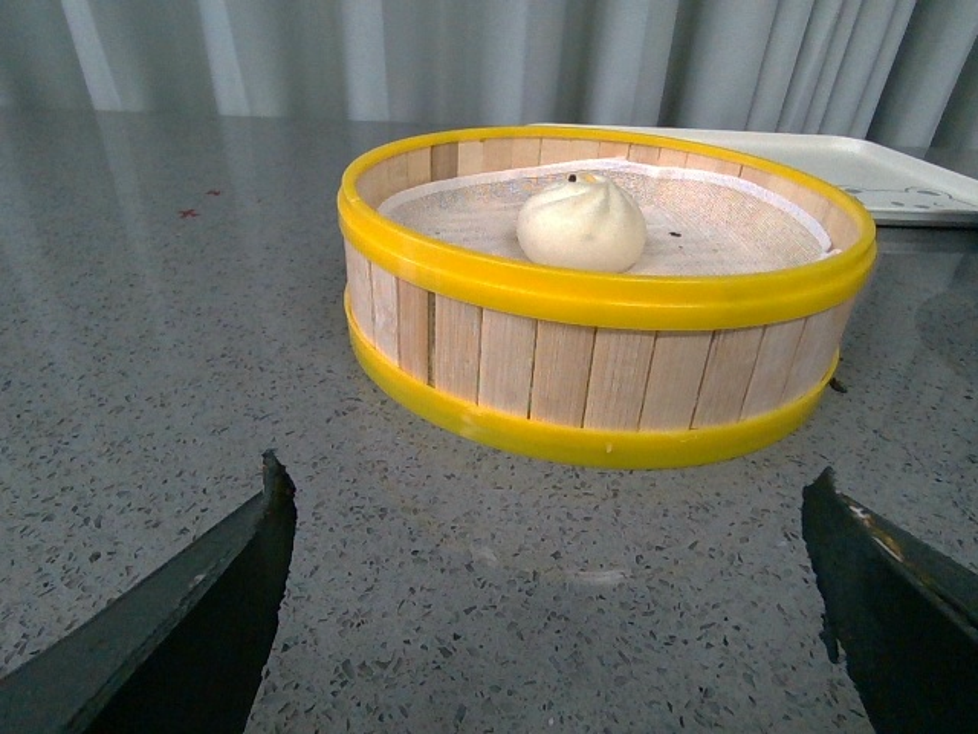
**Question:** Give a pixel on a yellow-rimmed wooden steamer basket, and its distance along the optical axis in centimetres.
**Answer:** (613, 352), 18 centimeters

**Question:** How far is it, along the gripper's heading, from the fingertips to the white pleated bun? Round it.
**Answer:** 18 centimeters.

